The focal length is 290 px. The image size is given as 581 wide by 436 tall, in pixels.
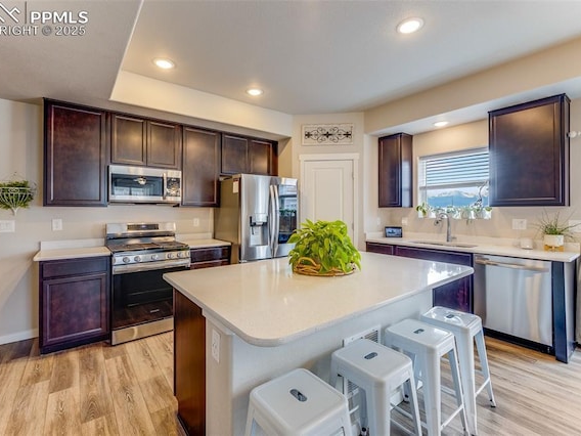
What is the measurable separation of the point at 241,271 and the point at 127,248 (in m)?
1.73

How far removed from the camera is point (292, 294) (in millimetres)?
1434

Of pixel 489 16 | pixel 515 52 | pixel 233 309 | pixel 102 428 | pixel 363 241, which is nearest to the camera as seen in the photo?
pixel 233 309

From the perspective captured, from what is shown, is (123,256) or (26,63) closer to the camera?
(26,63)

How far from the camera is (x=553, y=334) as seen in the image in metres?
2.58

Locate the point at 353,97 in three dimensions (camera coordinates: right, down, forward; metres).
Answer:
(0.79, -1.51, 3.63)

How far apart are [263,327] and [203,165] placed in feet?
10.3

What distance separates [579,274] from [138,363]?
4.12 metres

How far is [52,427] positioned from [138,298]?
1337mm

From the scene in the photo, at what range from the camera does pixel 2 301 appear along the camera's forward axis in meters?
2.84

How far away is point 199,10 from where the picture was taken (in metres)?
2.04

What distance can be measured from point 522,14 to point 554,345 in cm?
272

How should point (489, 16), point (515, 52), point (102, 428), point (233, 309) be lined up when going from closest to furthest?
point (233, 309) < point (102, 428) < point (489, 16) < point (515, 52)

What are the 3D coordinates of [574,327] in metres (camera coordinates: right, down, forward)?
(2.65, 1.02, 2.72)

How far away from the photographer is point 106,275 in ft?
9.33

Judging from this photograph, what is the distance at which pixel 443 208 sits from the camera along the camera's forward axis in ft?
12.9

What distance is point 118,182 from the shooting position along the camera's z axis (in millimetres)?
3174

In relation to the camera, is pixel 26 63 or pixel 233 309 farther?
pixel 26 63

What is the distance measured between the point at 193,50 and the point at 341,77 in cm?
149

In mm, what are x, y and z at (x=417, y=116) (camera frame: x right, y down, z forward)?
(1549, -1238, 3528)

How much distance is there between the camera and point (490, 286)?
296 cm

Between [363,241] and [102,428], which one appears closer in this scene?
[102,428]

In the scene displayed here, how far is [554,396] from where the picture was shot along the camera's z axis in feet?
6.74
